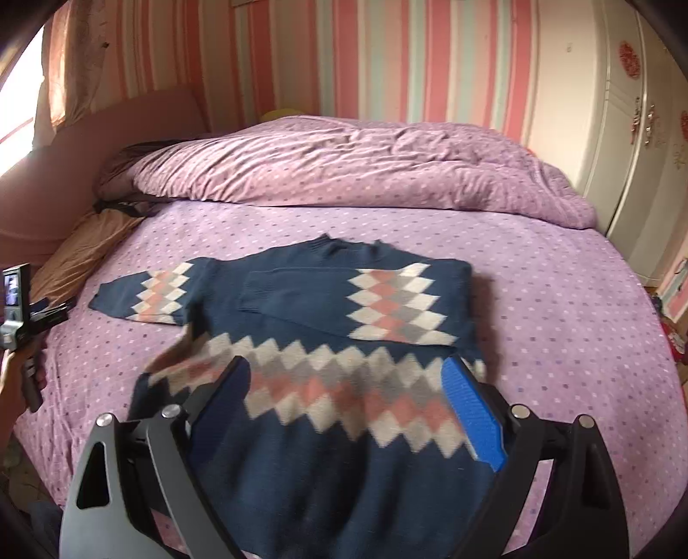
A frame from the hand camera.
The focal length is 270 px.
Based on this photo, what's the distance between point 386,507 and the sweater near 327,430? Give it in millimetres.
121
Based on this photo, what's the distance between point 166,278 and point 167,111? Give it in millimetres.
1342
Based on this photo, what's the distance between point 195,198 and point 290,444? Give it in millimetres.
846
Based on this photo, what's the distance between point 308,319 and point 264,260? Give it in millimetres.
197
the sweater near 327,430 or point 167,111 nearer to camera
sweater near 327,430
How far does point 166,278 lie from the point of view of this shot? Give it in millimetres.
523
